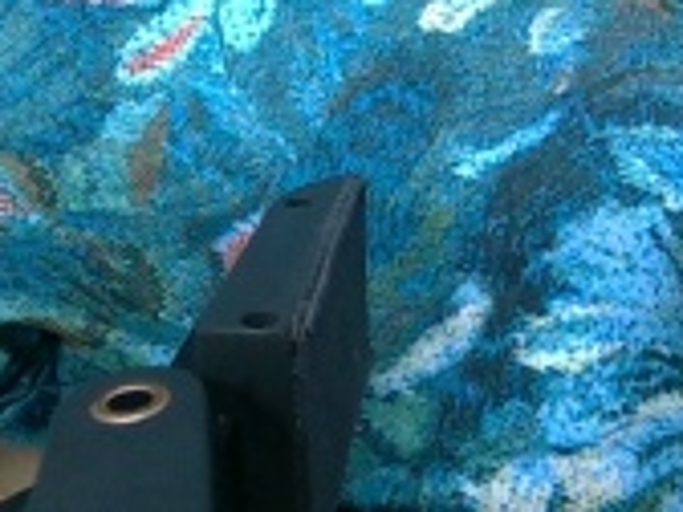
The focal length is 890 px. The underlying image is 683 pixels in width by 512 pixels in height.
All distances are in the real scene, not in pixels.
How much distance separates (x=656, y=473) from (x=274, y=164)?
5.5 cm

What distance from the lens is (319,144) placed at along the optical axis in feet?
0.352

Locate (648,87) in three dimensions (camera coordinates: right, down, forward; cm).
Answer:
(4.1, -2.2, 11.2)

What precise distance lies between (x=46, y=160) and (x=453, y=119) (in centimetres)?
5.4

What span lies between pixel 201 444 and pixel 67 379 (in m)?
0.038

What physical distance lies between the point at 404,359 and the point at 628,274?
2.6cm

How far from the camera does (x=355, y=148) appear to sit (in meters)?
0.106

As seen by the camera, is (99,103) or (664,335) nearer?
(664,335)

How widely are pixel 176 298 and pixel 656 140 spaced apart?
0.203ft

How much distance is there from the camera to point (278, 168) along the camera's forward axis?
0.104 metres

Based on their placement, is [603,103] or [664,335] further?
[603,103]

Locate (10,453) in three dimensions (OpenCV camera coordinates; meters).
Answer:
(-0.035, 0.021, 0.103)

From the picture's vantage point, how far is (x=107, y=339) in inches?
3.83

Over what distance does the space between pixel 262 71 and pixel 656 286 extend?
0.216 ft

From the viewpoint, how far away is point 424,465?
88 mm

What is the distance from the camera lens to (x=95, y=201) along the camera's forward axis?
0.397 ft

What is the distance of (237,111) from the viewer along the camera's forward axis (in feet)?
0.407

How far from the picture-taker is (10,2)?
0.438 feet

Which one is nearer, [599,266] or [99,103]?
[599,266]

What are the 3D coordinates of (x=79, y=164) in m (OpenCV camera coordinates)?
(-0.034, -0.013, 0.124)

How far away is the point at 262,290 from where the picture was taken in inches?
3.02
